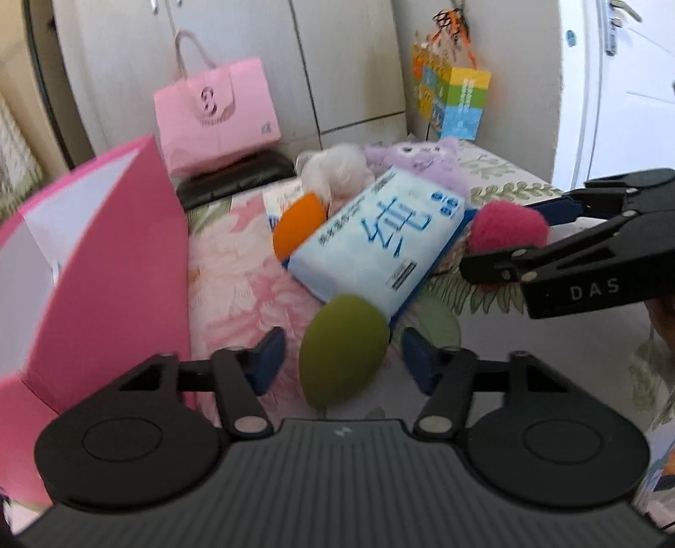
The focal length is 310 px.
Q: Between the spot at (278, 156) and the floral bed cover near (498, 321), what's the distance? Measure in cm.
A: 76.1 centimeters.
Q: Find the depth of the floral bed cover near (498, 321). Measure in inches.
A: 6.6 inches.
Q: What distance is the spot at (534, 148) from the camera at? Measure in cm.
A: 57.2 centimeters.
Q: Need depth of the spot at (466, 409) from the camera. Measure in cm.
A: 6.5 centimeters.
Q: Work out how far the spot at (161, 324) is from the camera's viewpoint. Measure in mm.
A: 151 millimeters.
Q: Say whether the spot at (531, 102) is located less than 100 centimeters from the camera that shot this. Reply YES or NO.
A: YES.
